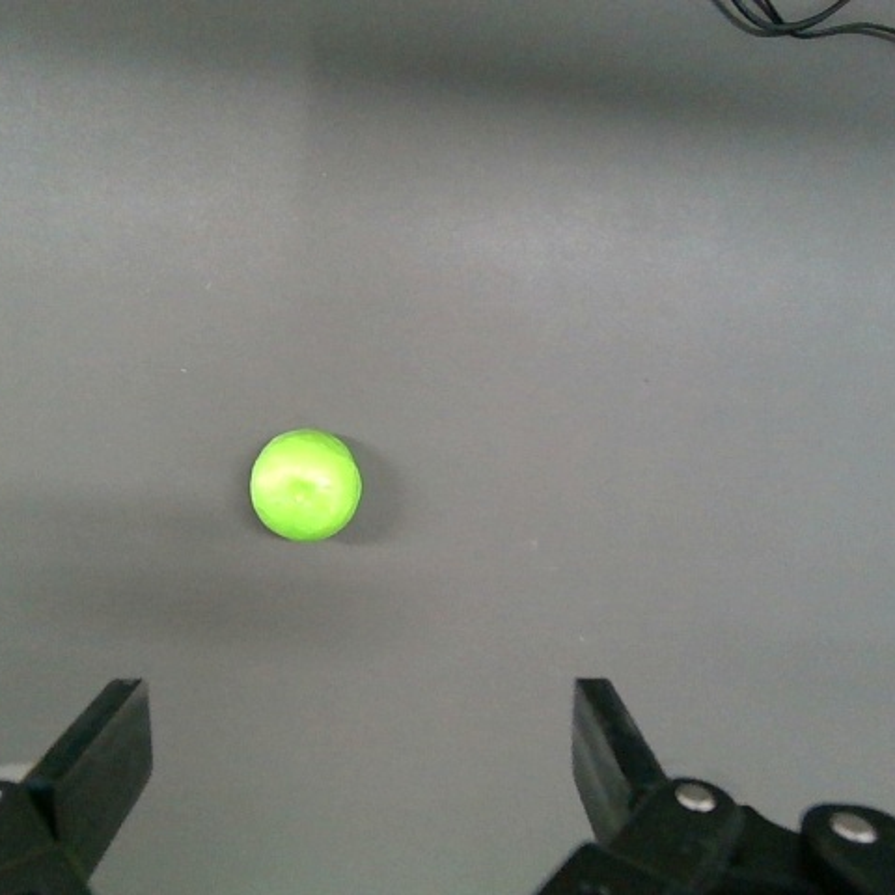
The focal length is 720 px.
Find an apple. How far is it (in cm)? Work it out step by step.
Location: (304, 485)
Endpoints: (248, 485), (362, 485)
Size in the image = 362 - 248 = 114 px
True size ≈ 7.7 cm
Depth = focal length × true size / size in the image = 720 × 7.7 / 114 = 48.6 cm
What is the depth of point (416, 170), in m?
0.51
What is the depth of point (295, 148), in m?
0.51
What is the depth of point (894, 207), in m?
0.50
